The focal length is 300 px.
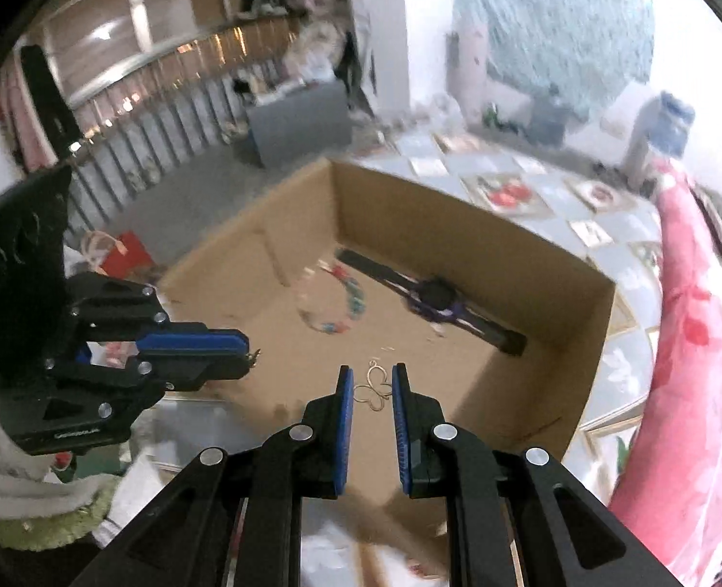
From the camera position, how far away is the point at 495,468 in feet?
0.194

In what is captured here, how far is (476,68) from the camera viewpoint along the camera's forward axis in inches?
55.10

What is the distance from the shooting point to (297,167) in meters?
1.510

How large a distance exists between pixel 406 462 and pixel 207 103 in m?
2.737

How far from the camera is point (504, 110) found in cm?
162.7

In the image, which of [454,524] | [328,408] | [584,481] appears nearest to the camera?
[454,524]

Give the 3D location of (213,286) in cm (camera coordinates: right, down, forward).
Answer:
(-13.7, -0.7, 25.2)

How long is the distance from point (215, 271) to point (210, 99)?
252.4cm

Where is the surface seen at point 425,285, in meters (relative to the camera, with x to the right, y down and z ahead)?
(0.065, -0.009, 0.298)

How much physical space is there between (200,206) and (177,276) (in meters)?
1.496

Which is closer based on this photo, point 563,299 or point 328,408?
point 328,408

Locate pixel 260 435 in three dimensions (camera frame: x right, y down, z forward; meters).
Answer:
(-0.093, 0.127, 0.237)

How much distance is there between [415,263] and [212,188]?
166.2 cm

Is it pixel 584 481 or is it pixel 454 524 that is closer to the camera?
pixel 454 524

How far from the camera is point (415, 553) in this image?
161mm

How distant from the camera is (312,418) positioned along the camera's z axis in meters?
0.089

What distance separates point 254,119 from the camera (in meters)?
1.264

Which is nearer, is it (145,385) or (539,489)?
(539,489)

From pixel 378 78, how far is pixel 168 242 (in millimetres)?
1601

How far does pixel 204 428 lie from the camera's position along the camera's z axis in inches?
9.63

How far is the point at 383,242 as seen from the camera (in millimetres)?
330

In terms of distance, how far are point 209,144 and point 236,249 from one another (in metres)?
2.504

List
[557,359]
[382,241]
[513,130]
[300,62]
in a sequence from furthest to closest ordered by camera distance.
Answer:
[513,130]
[300,62]
[382,241]
[557,359]
